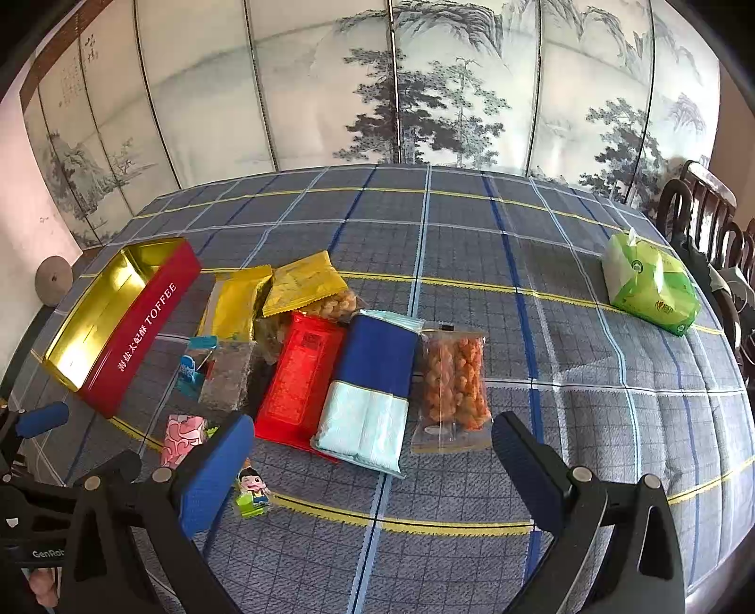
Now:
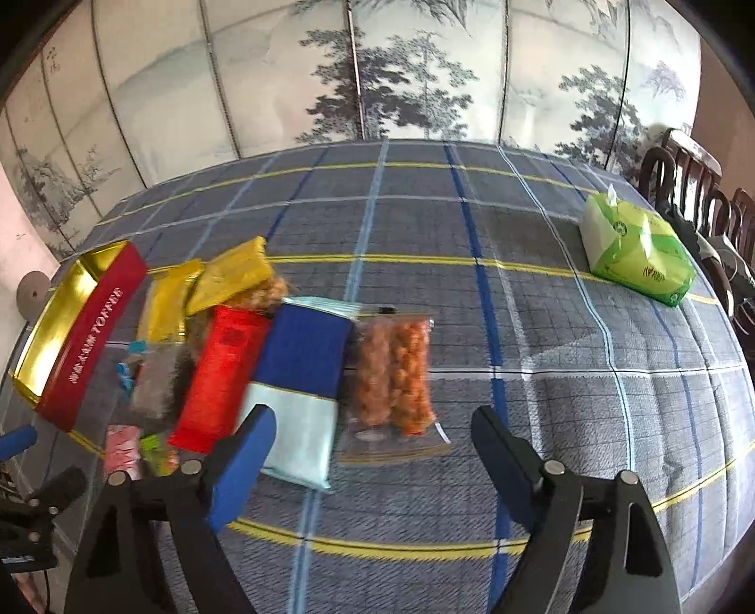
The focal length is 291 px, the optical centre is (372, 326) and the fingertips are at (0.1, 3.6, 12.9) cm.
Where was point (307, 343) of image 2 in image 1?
[383, 350]
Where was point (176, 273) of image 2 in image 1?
[242, 276]
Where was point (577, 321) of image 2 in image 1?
[597, 346]
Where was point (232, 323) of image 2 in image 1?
[308, 328]
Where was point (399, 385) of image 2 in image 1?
[461, 389]
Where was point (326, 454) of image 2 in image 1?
[399, 445]
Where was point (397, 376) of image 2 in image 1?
[459, 382]
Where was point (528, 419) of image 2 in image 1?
[557, 422]
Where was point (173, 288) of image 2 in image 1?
[241, 290]
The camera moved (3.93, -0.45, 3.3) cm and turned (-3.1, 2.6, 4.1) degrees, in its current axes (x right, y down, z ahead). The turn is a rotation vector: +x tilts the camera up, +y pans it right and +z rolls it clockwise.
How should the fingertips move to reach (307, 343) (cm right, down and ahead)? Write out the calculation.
Same point in image 1: (383, 350)
Lens distortion: small
With the camera's turn undone = (383, 350) rotated by (3.1, -2.6, -4.1) degrees = (371, 334)
Shift in x = 371 - 307 = 64 px
Pixels from centre = 371 - 372 = -1 px
Depth = (focal length · move right - pixels from centre · move ahead) / shift = (291 · 3.93 - (-1) · 3.3) / 64 = (1143.63 - (-3.3)) / 64 = 1146.93 / 64 = 17.9 cm
Right of the camera = (x - centre x) · depth / focal length = (307 - 372) · 17.9 / 291 = -4.0 cm
Down from the camera = (y - centre y) · depth / focal length = (343 - 326) · 17.9 / 291 = 1.0 cm
From the fingertips = (right, down, depth) - fingertips = (-4.0, 1.0, 17.9) - (0.1, 3.6, 12.9) = (-4.1, -2.6, 5.0) cm
Is that point where the fingertips would close? no
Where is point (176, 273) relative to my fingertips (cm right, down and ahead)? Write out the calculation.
Same point in image 1: (242, 276)
Lens distortion: too large to triangulate
Depth by eye ≈ 21.9 cm
Right of the camera ≈ -17.9 cm
Down from the camera ≈ -4.9 cm
From the fingertips = (right, down, depth) - fingertips = (-17.9, -4.9, 21.9) - (0.1, 3.6, 12.9) = (-18.0, -8.5, 9.0) cm
Is that point where the fingertips would close? no
